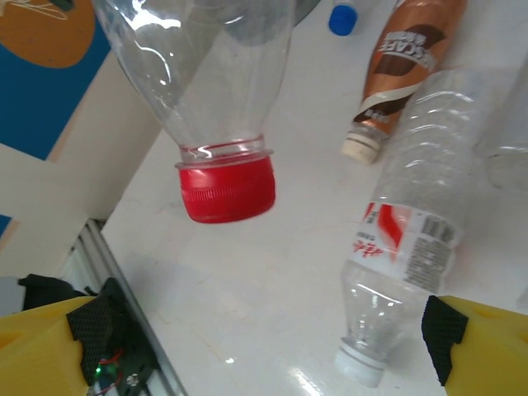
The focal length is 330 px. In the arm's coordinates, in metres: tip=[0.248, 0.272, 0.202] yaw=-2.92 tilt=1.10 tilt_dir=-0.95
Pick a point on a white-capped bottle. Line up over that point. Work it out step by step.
White-capped bottle: pixel (407, 248)
Going straight down, the gripper lands at: (429, 348)
Error right in the picture: about 0.013 m (as if seen from straight overhead; perspective puts the point's pixel left of the landing spot)
Error up in the picture: about 0.053 m
Picture right, in the arm's axes = (cos(yaw), sin(yaw)) = (cos(-2.92), sin(-2.92)) = (-0.976, -0.220)
Picture up, in the arm's axes = (-sin(yaw), cos(yaw)) = (0.220, -0.976)
Move = error right * picture right + error up * picture up = 0.013 * (-0.976, -0.220) + 0.053 * (0.220, -0.976) = (-0.001, -0.055) m
Target = tip + move = (0.248, 0.272) + (-0.001, -0.055) = (0.247, 0.217) m
Distance to move = sqrt((-0.001)^2 + (-0.055)^2) = 0.055 m
Lined up before the move (within 0.02 m)? 0.055 >= 0.02, so no
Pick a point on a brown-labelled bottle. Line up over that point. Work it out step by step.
Brown-labelled bottle: pixel (405, 62)
Going straight down, the gripper lands at: (429, 348)
Error right in the picture: about 0.040 m (as if seen from straight overhead; perspective puts the point's pixel left of the landing spot)
Error up in the picture: about 0.217 m
Picture right, in the arm's axes = (cos(yaw), sin(yaw)) = (cos(-2.92), sin(-2.92)) = (-0.976, -0.220)
Picture up, in the arm's axes = (-sin(yaw), cos(yaw)) = (0.220, -0.976)
Move = error right * picture right + error up * picture up = 0.040 * (-0.976, -0.220) + 0.217 * (0.220, -0.976) = (0.009, -0.221) m
Target = tip + move = (0.248, 0.272) + (0.009, -0.221) = (0.257, 0.051) m
Distance to move = sqrt(0.009^2 + (-0.221)^2) = 0.221 m
Lined up before the move (within 0.02 m)? 0.221 >= 0.02, so no
